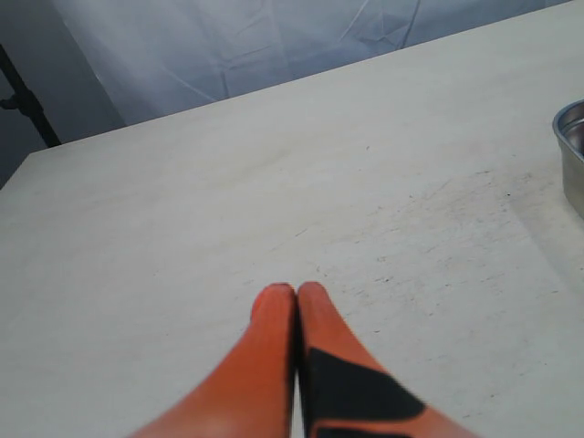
Query: What's the camera's distance to point (x=103, y=385) in cm? No need to be exact. Tell me briefly.
Result: Seen from the camera, point (x=103, y=385) lies at a depth of 32 centimeters.
Query: What is the direct line distance between point (x=141, y=111) and point (x=103, y=385) in cm? No need to be exact. Tell me briefly.
Result: The 3D distance between point (x=141, y=111) and point (x=103, y=385) comes to 52 centimeters.
Query: Estimate depth: point (x=490, y=346). In cm, please. No need to be exact. Tell me briefly.
Result: In this image, the depth of point (x=490, y=346) is roughly 27 centimeters.
